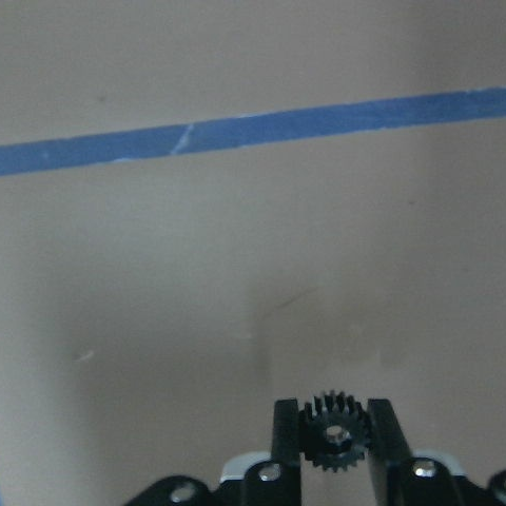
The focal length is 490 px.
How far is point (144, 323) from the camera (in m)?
0.181
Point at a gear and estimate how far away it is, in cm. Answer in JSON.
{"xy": [334, 422], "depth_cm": 14.2}
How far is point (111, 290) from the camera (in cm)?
17.9
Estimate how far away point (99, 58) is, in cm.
16.3
